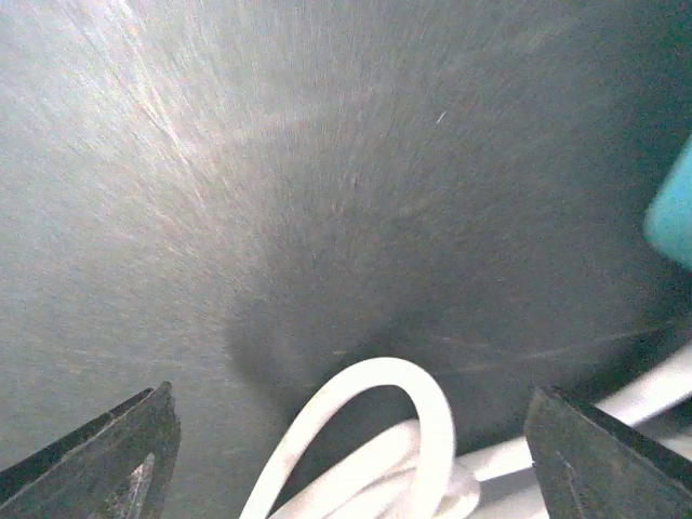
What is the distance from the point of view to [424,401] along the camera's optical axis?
0.328 ft

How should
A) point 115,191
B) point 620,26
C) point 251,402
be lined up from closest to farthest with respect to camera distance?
point 620,26
point 115,191
point 251,402

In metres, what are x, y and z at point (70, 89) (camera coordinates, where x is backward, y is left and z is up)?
(-0.091, 0.060, 0.038)

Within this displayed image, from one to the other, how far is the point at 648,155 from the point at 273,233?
8.2cm

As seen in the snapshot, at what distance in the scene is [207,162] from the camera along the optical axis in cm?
9.5

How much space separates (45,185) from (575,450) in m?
0.13

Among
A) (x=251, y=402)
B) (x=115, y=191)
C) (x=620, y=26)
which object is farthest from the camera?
(x=251, y=402)

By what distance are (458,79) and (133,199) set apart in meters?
0.08

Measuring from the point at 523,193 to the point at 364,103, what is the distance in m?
0.04

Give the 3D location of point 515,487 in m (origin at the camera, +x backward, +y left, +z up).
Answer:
(-0.126, -0.050, -0.067)

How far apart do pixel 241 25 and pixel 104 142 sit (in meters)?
0.04

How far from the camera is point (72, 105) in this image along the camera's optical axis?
3.64 inches

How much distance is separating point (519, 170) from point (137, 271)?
0.09 metres

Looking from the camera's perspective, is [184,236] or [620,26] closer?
[620,26]

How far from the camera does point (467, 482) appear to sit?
116 mm

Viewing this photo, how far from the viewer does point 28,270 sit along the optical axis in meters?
0.11

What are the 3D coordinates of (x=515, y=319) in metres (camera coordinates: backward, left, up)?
(-0.104, -0.041, -0.014)

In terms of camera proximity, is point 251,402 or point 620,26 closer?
point 620,26

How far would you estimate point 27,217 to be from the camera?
10.4 cm

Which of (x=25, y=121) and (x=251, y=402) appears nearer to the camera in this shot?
(x=25, y=121)

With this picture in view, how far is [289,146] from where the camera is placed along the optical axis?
9.2 cm

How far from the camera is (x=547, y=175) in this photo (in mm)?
91

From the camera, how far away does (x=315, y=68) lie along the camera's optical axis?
86 millimetres
